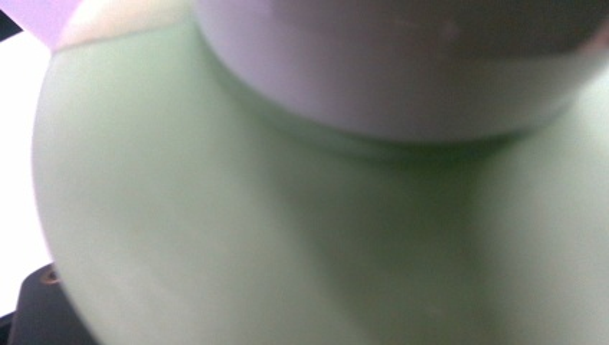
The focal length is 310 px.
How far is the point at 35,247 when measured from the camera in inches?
8.84

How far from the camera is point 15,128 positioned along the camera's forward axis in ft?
0.88

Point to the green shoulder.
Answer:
[287,237]

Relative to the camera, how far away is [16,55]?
306 millimetres

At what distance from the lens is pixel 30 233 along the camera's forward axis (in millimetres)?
229
